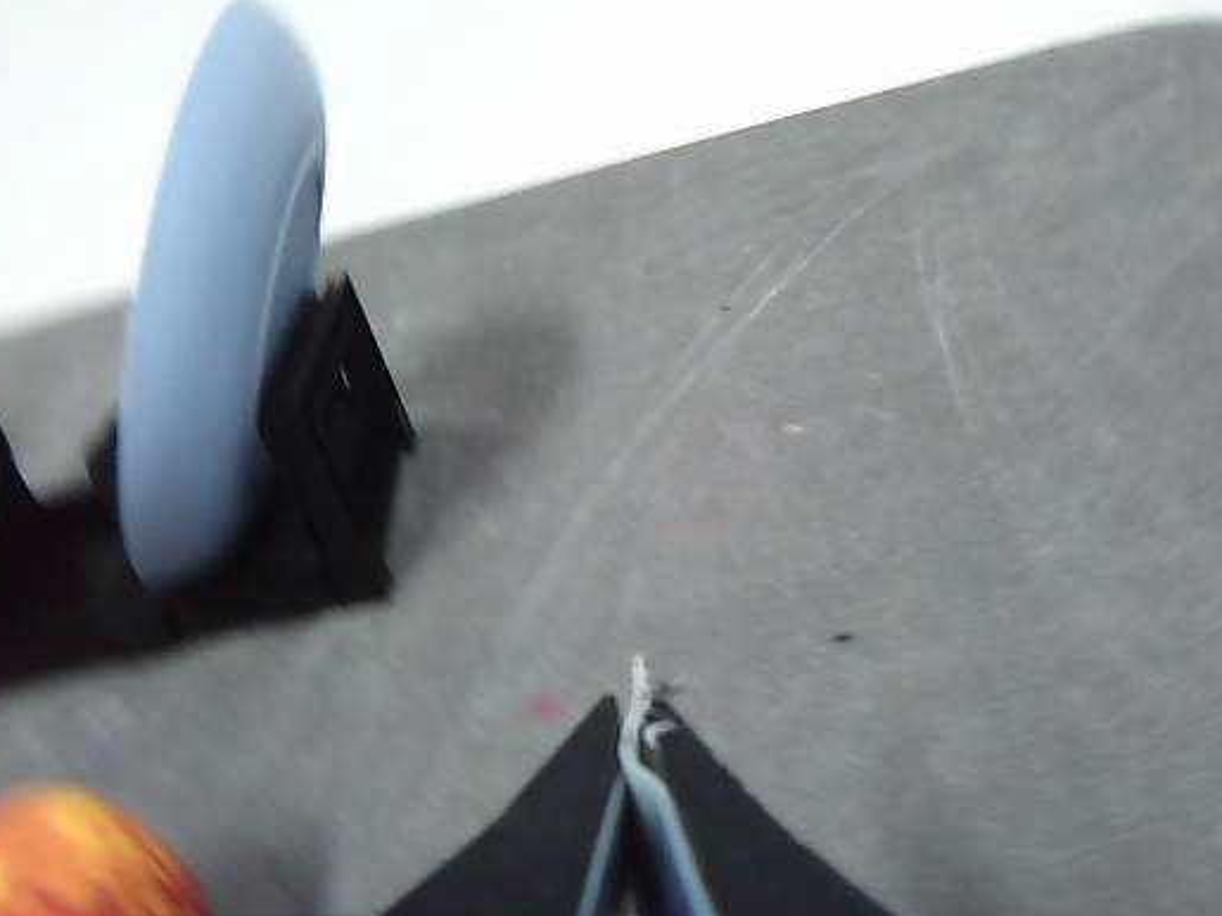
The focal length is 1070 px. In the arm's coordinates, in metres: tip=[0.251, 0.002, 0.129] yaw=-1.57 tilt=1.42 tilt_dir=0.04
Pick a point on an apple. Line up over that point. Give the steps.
Apple: pixel (13, 914)
Going straight down, the gripper lands: below the image
Error right in the image ≈ -0.143 m
Error up in the image ≈ 0.044 m
Image right, in the arm's axes = (cos(yaw), sin(yaw)) = (cos(-1.57), sin(-1.57)) = (0.001, -1.000)
Image up, in the arm's axes = (-sin(yaw), cos(yaw)) = (1.000, 0.001)
Move = error right × image right + error up × image up = -0.143 × (0.001, -1.000) + 0.044 × (1.000, 0.001) = (0.044, 0.143) m
Target = tip + move = (0.251, 0.002) + (0.044, 0.143) = (0.295, 0.145) m
Distance to move = √(0.044² + 0.143²) = 0.150 m
Lined up to begin with (within 0.02 m)? 0.150 ≥ 0.02, so no
